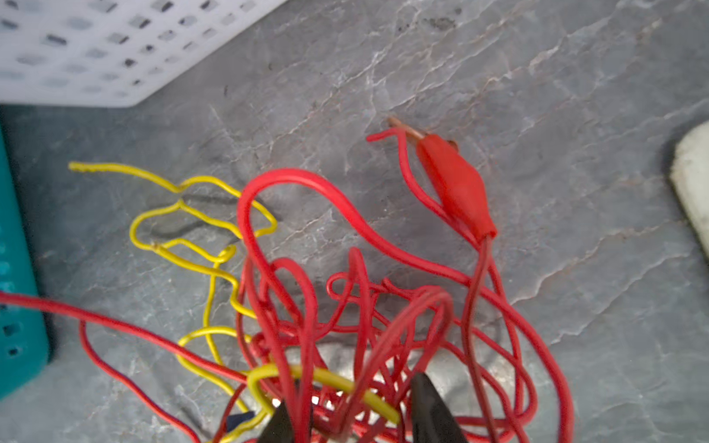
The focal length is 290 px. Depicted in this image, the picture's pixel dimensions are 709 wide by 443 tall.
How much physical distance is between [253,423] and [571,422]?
14.3 centimetres

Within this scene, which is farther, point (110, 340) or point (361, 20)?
point (110, 340)

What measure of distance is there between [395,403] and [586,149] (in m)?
0.117

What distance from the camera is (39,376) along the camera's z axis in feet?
0.601

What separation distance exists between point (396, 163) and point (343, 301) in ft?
0.207

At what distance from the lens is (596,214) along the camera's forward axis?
116 mm

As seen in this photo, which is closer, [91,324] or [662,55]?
[662,55]

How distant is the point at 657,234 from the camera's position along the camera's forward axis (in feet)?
0.364

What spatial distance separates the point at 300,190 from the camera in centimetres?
14.3

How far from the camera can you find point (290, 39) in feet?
0.469

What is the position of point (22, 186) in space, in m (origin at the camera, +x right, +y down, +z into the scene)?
(-0.203, -0.020, 0.183)

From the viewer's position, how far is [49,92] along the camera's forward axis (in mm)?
115

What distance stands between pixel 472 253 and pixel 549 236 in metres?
0.032

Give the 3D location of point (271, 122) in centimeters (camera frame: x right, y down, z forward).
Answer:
(-4.1, -4.6, 14.6)

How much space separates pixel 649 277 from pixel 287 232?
155 mm

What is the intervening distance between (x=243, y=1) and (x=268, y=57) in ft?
0.088

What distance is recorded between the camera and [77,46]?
0.328 ft

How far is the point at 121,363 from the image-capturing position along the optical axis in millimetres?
170

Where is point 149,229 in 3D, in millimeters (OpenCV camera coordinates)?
(-113, 4, 163)

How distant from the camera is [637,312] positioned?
113mm

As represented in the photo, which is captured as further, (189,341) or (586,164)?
(189,341)
